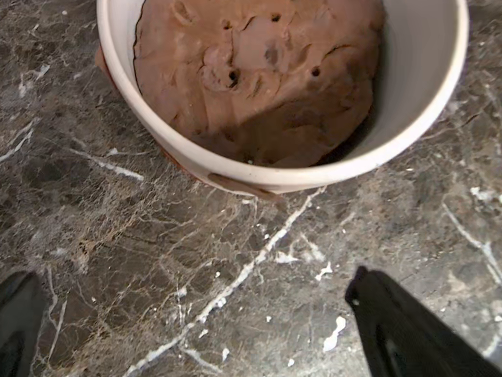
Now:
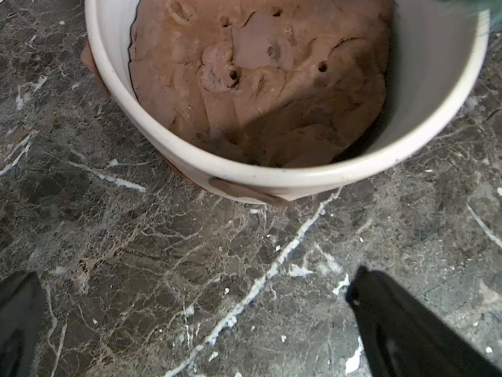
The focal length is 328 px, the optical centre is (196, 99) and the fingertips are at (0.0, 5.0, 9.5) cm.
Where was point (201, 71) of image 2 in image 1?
[202, 71]
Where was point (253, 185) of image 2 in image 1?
[248, 182]
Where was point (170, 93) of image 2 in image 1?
[172, 90]
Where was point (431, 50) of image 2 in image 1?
[417, 58]
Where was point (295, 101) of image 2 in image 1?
[289, 103]
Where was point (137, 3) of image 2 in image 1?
[143, 2]
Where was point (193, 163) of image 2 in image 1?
[192, 158]
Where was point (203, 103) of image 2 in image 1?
[203, 101]
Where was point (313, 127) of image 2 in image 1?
[304, 128]
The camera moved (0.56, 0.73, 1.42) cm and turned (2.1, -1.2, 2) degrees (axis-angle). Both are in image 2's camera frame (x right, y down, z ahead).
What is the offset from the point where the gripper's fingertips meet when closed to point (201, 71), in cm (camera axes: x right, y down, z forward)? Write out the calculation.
In image 1: (202, 71)
Lens distortion: small
Without the rotation = (202, 71) rotated by (-2.1, 1.2, -2) degrees = (208, 83)
Disparity in y = 83 - 71 = 12 px
Pixels from centre = 83 - 99 = -16 px
Depth = (focal length · move down - pixels from centre · move ahead) / disparity = (328 · 0.73 - (-16) · 1.42) / 12 = (239.44 - (-22.72)) / 12 = 262.16 / 12 = 21.8 cm
Right of the camera ≈ 0.3 cm
Down from the camera ≈ -1.7 cm
From the fingertips = (right, down, depth) - fingertips = (0.3, -1.7, 21.8) - (0.0, 5.0, 9.5) = (0.3, -6.7, 12.3) cm
Between the fingers? no
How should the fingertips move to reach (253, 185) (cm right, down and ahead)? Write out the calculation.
In image 1: (248, 182)
Lens distortion: small
Without the rotation = (248, 182) rotated by (-2.1, 1.2, -2) degrees = (259, 193)
Disparity in y = 193 - 185 = 8 px, too small to triangulate
Depth ≈ 13.8 cm
Right of the camera ≈ 2.4 cm
Down from the camera ≈ 3.4 cm
From the fingertips = (right, down, depth) - fingertips = (2.4, 3.4, 13.8) - (0.0, 5.0, 9.5) = (2.4, -1.6, 4.3) cm
Between the fingers? no
